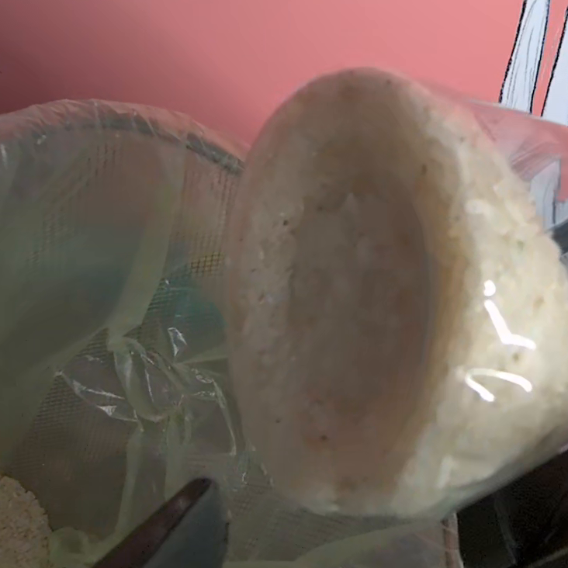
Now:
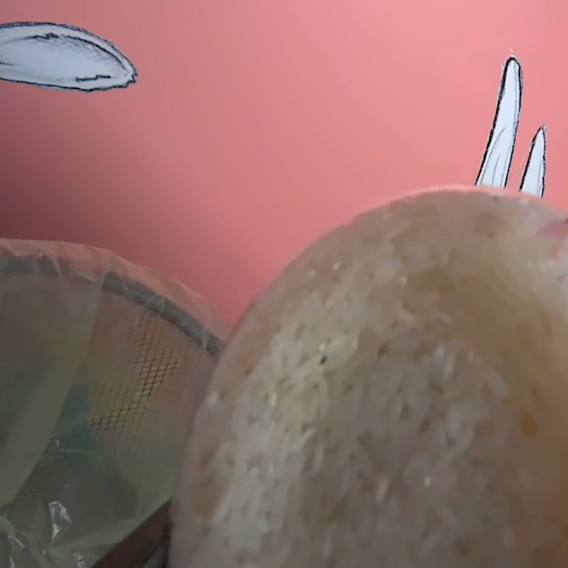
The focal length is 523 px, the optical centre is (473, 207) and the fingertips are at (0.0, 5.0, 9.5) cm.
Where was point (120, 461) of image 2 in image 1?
[214, 298]
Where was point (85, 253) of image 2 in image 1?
[169, 115]
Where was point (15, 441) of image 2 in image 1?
[135, 275]
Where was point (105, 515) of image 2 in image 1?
[210, 340]
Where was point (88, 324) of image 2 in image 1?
[179, 177]
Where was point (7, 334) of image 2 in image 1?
[119, 183]
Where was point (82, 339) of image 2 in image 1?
[176, 189]
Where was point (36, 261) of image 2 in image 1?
[133, 119]
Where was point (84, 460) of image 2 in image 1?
[188, 296]
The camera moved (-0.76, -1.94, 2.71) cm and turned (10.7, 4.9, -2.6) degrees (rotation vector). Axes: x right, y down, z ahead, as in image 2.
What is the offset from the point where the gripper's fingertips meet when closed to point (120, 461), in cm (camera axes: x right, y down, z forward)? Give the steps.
In image 1: (214, 298)
Lens distortion: small, but non-square pixels can throw off triangulation
Estimated depth ~ 25.7 cm
Right of the camera ~ -17.4 cm
Down from the camera ~ 11.7 cm
Offset = (right, down, depth) - fingertips = (-17.4, 11.7, 25.7) - (0.0, 5.0, 9.5) = (-17.4, 6.7, 16.2) cm
Would the fingertips close on that exact spot? no
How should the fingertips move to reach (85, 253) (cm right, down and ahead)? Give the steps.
In image 1: (169, 115)
Lens distortion: small, but non-square pixels can throw off triangulation
Estimated depth ~ 20.5 cm
Right of the camera = (x - centre x) * depth / focal length = (85 - 473) * 20.5 / 523 = -15.2 cm
Down from the camera = (y - centre y) * depth / focal length = (253 - 207) * 20.5 / 523 = 1.8 cm
Offset = (right, down, depth) - fingertips = (-15.2, 1.8, 20.5) - (0.0, 5.0, 9.5) = (-15.2, -3.2, 11.0) cm
Would the fingertips close on that exact spot? no
